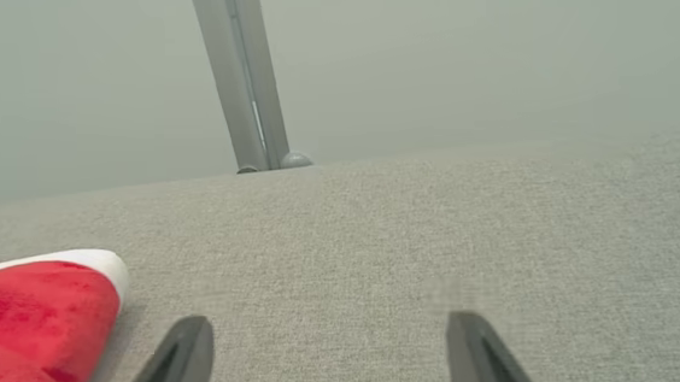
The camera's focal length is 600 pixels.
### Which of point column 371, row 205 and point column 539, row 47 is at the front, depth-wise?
Point column 371, row 205.

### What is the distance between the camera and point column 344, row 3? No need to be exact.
27 inches.

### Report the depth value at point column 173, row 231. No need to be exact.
14 inches.

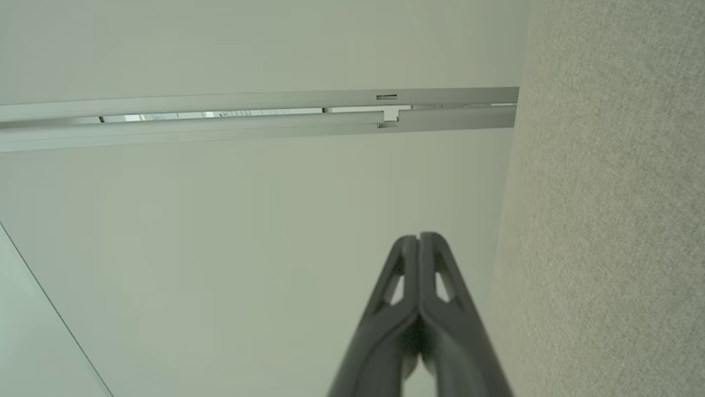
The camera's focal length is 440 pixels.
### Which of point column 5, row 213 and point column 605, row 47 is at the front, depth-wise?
Point column 605, row 47.

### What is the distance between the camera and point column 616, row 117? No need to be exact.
8 inches.

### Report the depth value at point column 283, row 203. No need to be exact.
33 inches.

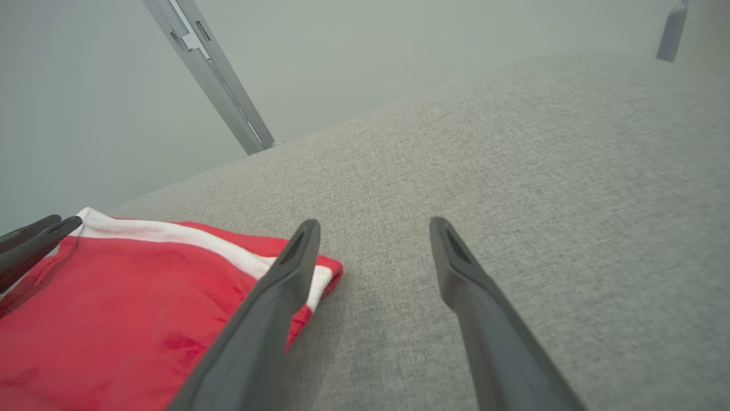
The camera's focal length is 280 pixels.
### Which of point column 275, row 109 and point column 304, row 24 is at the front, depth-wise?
Point column 304, row 24.

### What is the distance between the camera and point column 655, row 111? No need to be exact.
7 inches.

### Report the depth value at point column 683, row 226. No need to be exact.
5 inches.

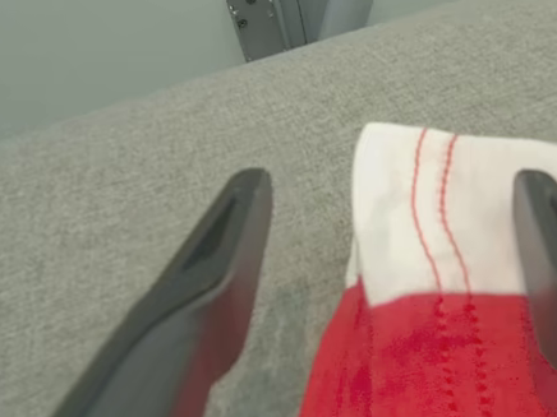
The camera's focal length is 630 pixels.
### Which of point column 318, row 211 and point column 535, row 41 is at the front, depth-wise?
Point column 318, row 211.

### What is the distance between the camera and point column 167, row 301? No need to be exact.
3 inches.

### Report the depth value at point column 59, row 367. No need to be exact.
5 inches.

